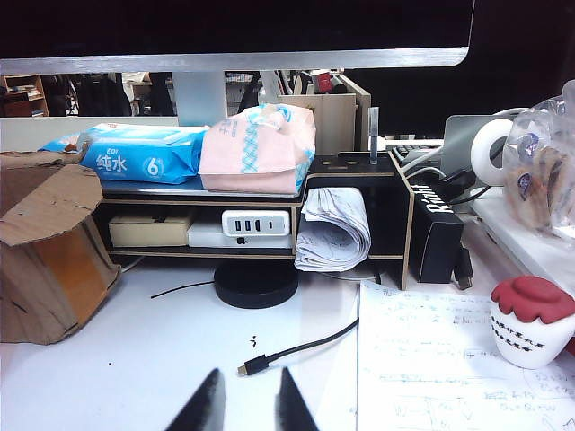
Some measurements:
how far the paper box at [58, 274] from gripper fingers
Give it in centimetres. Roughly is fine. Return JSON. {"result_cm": 35}
